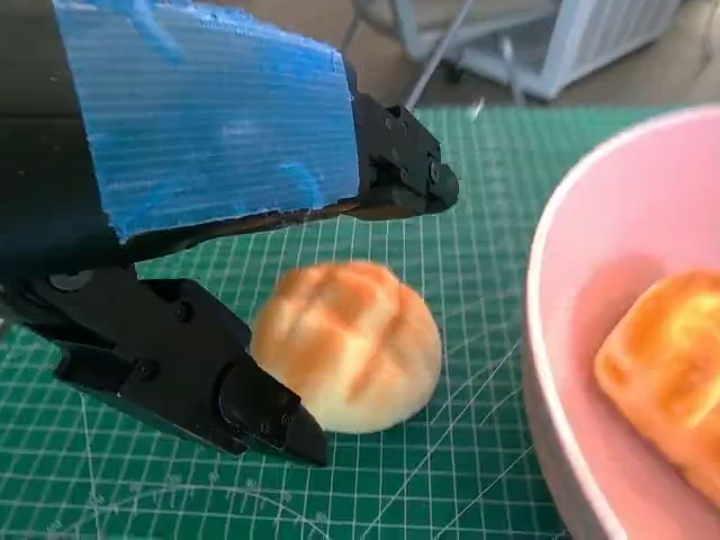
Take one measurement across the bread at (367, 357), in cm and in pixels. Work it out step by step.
Actual size ≈ 7.5 cm
Edge pixels: (284, 276), (420, 409)
Apparent size = √((420 - 284)² + (409 - 276)²) = 190 px
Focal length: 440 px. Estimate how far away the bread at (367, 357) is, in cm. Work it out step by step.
Depth = focal length · actual size / apparent size = 440 · 7.5 / 190 = 17.4 cm
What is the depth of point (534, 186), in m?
0.269
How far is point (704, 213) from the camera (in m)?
0.170
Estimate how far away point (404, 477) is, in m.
0.172
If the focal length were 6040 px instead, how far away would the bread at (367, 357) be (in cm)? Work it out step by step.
Depth = focal length · actual size / apparent size = 6040 · 7.5 / 190 = 238.4 cm
